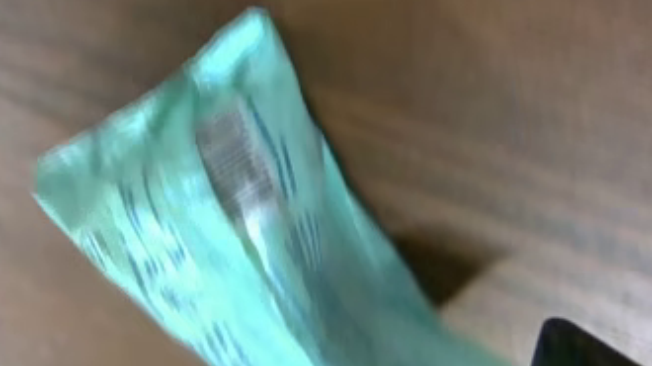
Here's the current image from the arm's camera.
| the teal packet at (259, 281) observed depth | 0.123 metres |
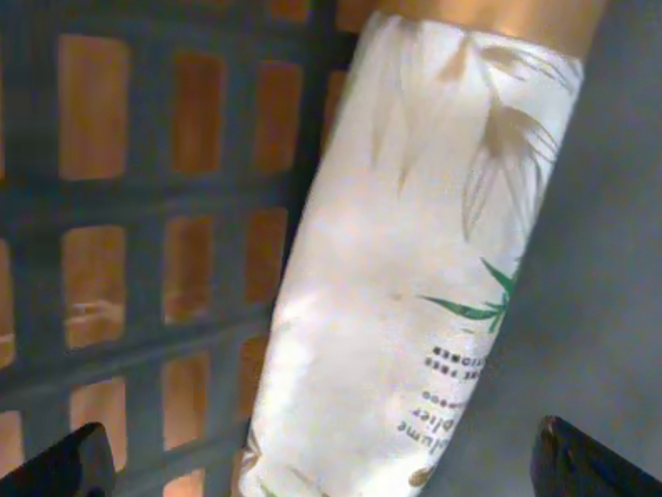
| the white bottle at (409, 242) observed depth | 0.122 metres |
